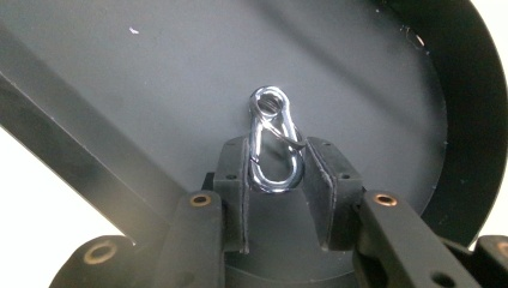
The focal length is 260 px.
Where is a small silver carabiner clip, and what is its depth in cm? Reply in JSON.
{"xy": [268, 97], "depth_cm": 11.5}
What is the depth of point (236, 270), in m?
0.123
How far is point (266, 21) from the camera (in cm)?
12.5
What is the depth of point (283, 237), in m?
0.125
